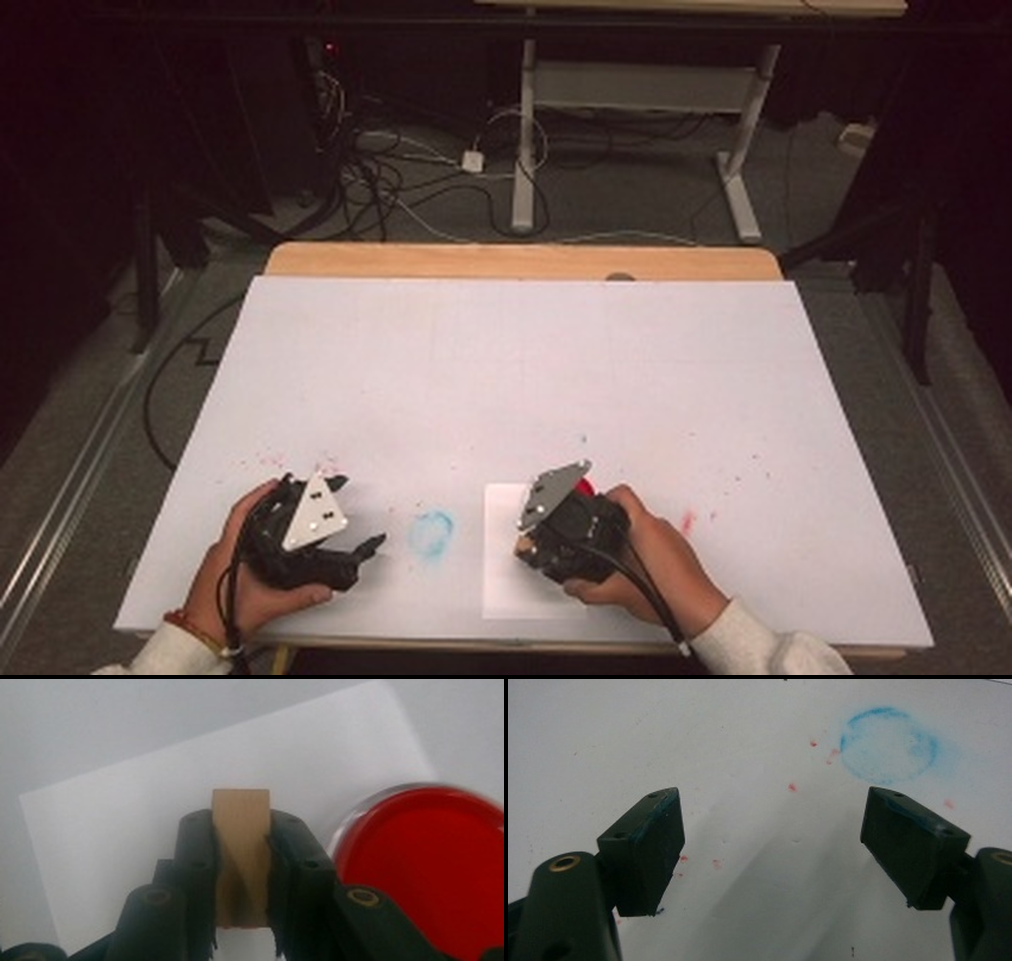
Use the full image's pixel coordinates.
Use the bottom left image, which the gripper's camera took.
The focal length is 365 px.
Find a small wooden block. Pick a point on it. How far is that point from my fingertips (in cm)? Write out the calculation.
Where the fingertips would meet: at (237, 852), depth ≈ 11.2 cm
Small wooden block: at (239, 850), depth ≈ 9.4 cm
Forward = object depth − fingertip depth = 9.4 − 11.2 = -1.8 cm
Right of the fingertips ≈ -0.1 cm
Down from the fingertips ≈ -0.2 cm
Total distance = √(forward² + right² + down²) = √((-1.8)² + (-0.1)² + (-0.2)²) = 1.8 cm
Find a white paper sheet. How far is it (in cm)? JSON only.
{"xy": [106, 831], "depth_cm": 12.5}
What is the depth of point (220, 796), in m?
0.10
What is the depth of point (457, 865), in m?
0.12
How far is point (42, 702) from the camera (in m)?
0.14
